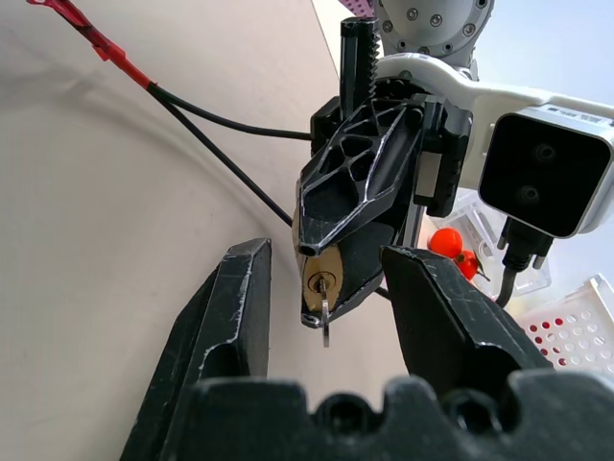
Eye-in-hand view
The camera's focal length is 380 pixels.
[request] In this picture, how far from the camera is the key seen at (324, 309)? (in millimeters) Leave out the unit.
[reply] 109
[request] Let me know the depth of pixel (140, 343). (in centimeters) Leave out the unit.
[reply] 17.5
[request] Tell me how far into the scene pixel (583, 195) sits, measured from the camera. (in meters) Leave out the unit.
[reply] 0.134
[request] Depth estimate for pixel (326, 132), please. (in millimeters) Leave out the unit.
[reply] 165
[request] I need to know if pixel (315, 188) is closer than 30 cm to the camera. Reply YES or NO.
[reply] YES
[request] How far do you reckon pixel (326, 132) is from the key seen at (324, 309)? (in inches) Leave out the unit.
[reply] 3.4
